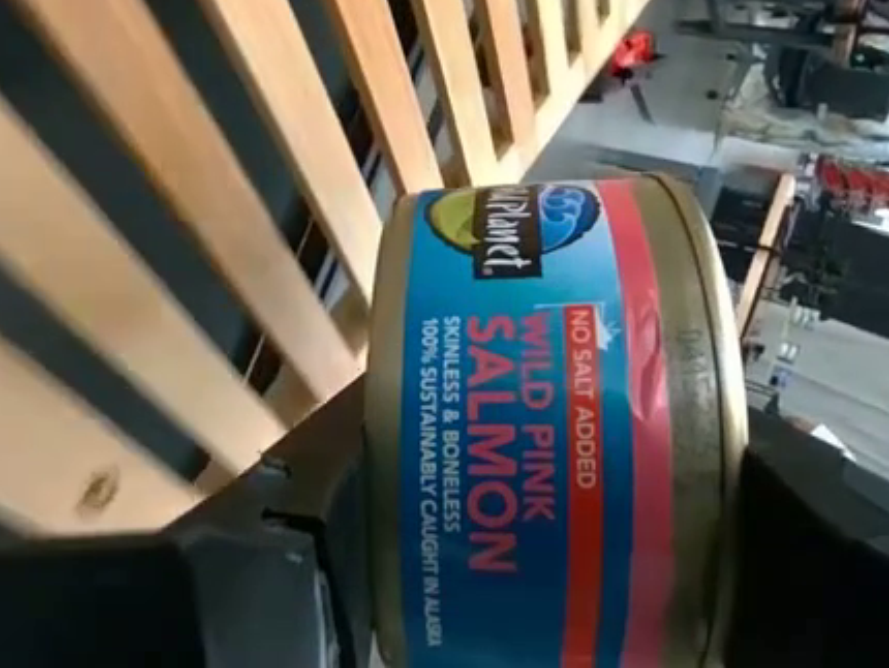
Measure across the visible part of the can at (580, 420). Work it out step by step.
True size ≈ 4.2 cm
Endpoints: (366, 420), (745, 420)
Apparent size = 745 − 366 = 379 px
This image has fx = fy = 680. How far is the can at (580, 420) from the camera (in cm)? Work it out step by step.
Depth = focal length × true size ÷ apparent size = 680 × 4.2 ÷ 379 = 7.5 cm
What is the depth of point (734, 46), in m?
3.527
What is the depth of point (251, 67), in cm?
13.2
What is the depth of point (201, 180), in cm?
13.3
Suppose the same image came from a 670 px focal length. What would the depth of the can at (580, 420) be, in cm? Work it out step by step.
Depth = focal length × true size ÷ apparent size = 670 × 4.2 ÷ 379 = 7.4 cm
